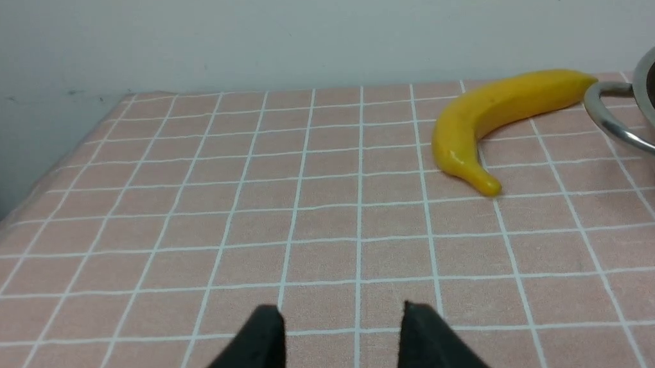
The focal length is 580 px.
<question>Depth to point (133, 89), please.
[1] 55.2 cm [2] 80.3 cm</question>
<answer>1</answer>
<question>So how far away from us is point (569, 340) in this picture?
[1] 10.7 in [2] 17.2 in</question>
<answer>1</answer>
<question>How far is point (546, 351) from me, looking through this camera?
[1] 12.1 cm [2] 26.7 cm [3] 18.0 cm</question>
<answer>2</answer>
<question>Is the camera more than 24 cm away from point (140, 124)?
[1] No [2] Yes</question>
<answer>2</answer>
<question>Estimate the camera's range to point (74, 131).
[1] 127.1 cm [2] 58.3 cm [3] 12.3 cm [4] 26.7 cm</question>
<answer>2</answer>
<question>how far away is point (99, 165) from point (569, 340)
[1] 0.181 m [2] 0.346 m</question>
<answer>2</answer>
